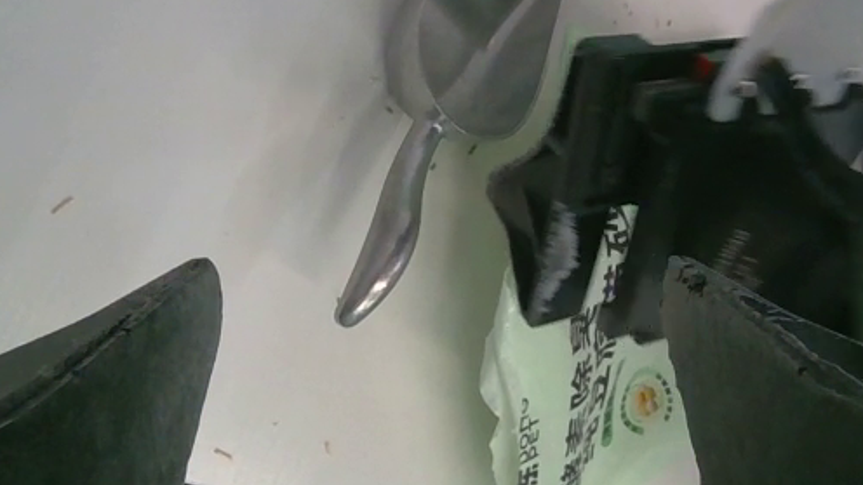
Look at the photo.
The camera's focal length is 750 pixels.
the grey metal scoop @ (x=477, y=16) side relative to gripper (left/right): right
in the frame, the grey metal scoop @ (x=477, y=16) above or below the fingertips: above
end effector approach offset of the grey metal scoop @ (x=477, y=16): 23.3 centimetres
